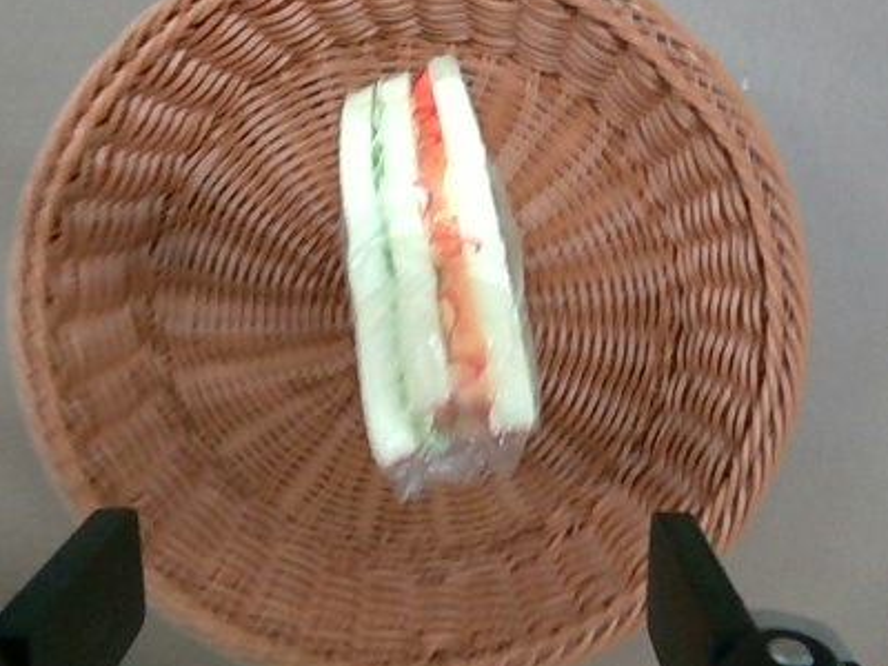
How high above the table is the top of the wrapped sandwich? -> 13 cm.
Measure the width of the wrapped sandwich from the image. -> 5 cm.
